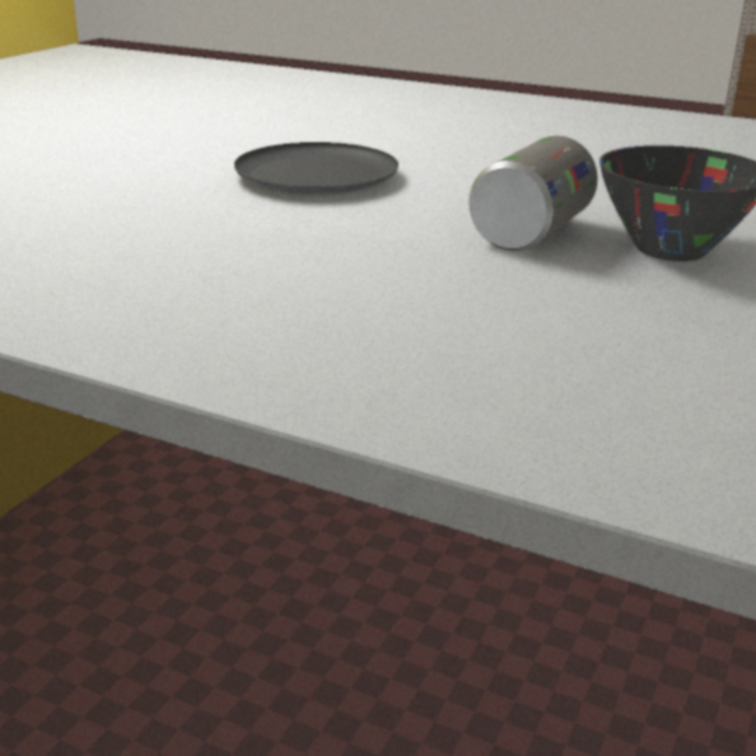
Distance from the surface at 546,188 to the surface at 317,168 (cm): 31
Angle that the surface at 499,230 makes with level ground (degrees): 90
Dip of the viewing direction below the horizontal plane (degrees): 28
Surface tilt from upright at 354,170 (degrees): 90
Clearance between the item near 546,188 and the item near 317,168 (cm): 13
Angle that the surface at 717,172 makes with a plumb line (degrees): 25
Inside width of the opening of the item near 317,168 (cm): 16
